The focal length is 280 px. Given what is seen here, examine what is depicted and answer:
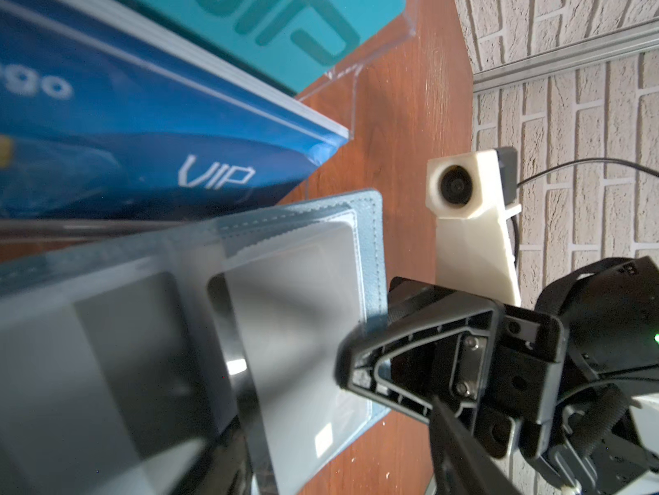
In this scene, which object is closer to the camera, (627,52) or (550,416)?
(550,416)

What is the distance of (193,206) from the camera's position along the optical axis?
0.090 metres

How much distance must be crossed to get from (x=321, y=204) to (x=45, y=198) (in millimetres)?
66

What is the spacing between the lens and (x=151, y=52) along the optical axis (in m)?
0.050

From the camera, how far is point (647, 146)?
1.615 ft

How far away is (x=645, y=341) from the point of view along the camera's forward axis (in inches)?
5.52

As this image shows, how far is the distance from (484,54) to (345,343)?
0.719 m

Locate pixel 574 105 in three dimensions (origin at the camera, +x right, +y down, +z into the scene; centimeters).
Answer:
(51.3, -27.5, 55.9)

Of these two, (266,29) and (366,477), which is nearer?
(266,29)

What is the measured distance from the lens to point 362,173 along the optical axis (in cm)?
21.1

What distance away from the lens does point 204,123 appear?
0.211ft

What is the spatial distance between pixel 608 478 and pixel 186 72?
30.4 centimetres

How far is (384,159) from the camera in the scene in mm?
244

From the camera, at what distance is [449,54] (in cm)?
43.1

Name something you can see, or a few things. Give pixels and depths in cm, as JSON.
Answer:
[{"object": "blue VIP card", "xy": [213, 172], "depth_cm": 7.9}, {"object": "card holder", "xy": [369, 239], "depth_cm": 10.3}]

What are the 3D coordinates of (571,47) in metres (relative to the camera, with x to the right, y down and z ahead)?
(0.491, -0.377, 0.547)

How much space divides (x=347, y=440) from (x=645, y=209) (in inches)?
27.92

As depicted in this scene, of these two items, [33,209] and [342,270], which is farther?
[342,270]
